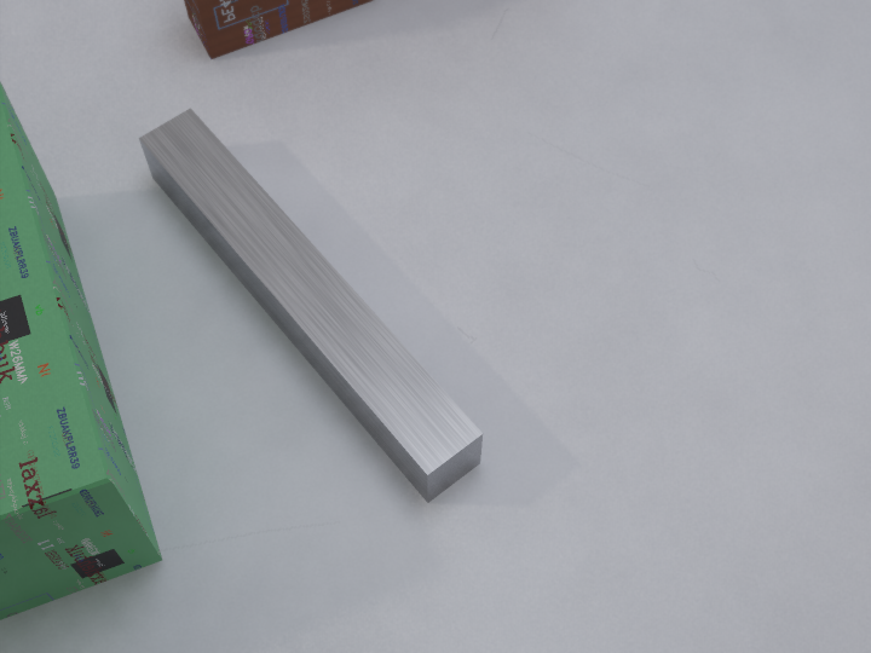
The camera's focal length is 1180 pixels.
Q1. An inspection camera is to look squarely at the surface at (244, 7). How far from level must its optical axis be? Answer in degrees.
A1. 0

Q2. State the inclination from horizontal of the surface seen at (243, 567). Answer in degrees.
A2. 0

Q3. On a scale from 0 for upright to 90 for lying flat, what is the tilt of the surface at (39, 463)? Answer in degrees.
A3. 90

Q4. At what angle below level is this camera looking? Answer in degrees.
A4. 61

